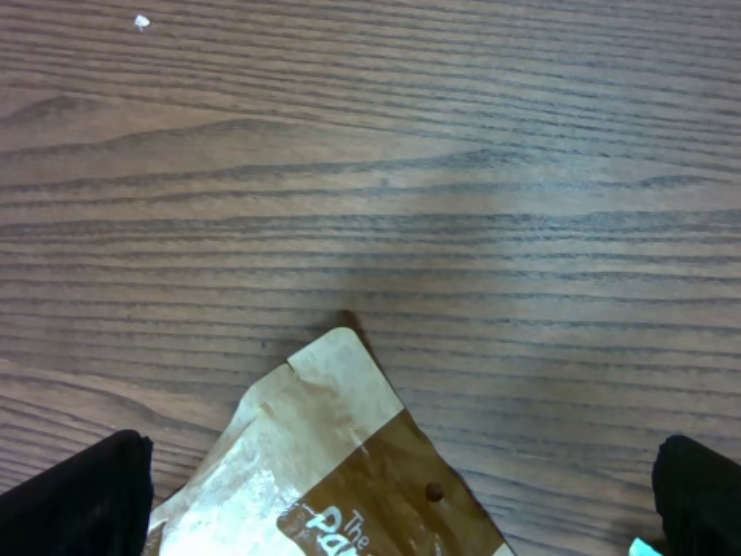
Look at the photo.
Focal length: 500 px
how far to strafe and how far to raise or lower to aim at the snack bag at (321, 481)
1.4 inches to the left / 2.9 inches down.
How far forward along the gripper's pointing direction does the snack bag at (321, 481) sit relative to the gripper's fingertips?
Roughly 2.5 inches.
